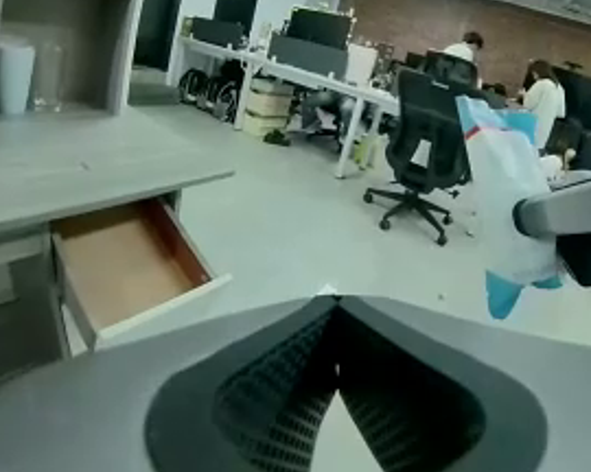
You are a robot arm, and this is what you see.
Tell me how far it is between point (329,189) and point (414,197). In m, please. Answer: approx. 0.63 m
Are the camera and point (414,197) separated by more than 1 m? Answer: yep
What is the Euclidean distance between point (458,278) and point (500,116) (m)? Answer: approx. 1.75 m
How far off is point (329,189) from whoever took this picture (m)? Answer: approx. 2.45 m
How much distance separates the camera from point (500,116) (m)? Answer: approx. 0.21 m
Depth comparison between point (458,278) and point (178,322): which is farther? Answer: point (458,278)
